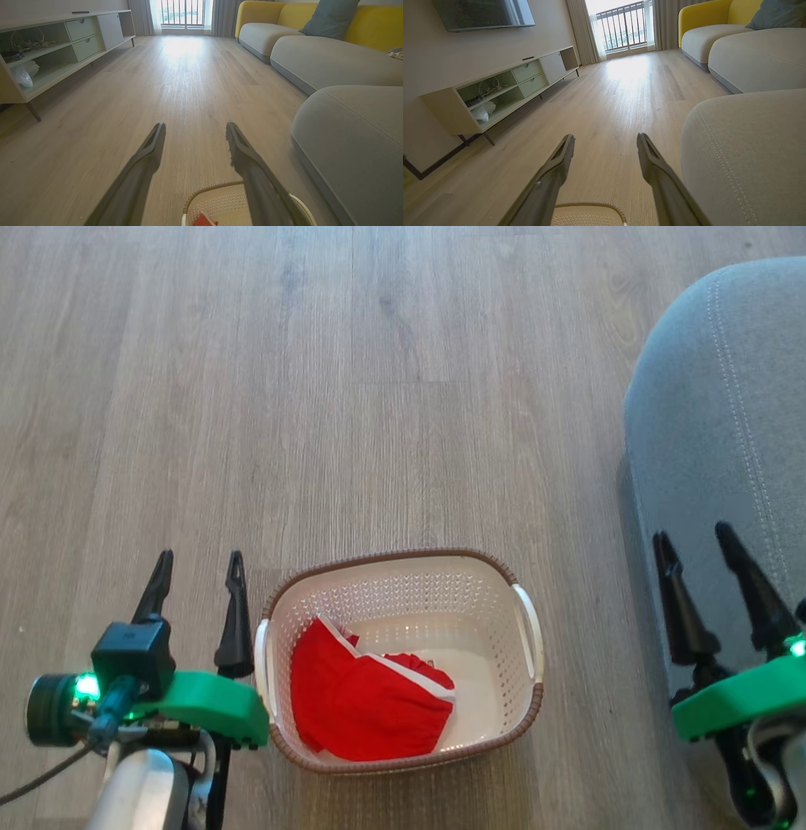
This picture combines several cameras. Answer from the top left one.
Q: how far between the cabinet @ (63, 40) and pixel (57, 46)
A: 11.4 cm
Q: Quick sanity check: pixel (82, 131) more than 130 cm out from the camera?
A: no
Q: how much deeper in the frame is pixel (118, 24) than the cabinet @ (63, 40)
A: 64.3 cm
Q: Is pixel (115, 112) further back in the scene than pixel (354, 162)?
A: yes
